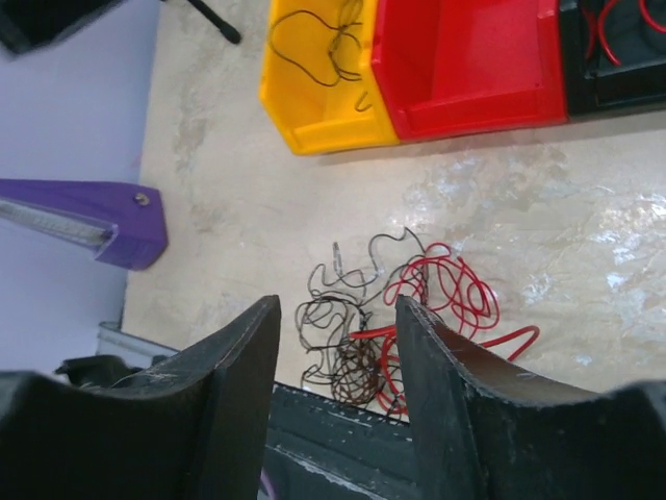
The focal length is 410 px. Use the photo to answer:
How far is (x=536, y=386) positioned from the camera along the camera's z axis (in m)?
0.067

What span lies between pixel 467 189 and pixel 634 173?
107 mm

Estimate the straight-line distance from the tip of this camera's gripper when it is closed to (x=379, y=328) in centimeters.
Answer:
20.5

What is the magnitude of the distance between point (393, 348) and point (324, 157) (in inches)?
7.88

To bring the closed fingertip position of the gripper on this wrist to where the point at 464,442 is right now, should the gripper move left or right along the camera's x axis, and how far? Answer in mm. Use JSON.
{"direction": "right", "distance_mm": 22}

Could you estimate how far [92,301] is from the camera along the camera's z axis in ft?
2.214

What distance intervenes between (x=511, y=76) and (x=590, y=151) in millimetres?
82

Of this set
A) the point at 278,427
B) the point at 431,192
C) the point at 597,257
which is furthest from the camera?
the point at 278,427

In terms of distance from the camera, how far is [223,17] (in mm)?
561

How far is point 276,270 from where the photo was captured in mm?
442

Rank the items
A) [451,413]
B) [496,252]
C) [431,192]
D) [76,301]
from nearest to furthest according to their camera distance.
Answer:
[451,413], [496,252], [431,192], [76,301]

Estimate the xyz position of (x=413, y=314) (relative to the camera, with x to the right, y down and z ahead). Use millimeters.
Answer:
(21, 17, 121)

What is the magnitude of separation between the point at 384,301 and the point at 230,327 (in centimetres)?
25.4

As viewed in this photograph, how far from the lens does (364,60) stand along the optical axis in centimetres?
29.3

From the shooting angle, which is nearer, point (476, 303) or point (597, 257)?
point (597, 257)

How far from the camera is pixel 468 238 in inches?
12.32

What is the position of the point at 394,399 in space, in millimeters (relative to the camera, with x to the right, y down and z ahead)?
(44, 118, 336)

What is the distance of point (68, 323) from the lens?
0.649 meters

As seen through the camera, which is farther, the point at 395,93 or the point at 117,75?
the point at 117,75

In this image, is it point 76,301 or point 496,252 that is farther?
point 76,301

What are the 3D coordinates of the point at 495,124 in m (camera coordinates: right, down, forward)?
(0.105, -0.090, 0.278)

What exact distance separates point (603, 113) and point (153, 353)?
0.584m

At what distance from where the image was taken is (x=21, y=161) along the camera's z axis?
0.597 metres

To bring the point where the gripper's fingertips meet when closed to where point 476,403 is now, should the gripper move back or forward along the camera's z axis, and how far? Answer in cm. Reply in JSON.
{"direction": "back", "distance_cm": 8.7}

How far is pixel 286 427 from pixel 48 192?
1.344ft

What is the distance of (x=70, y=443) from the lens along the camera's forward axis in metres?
0.040

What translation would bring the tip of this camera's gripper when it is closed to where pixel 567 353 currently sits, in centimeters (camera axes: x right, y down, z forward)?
(14.8, 4.5, 11.4)
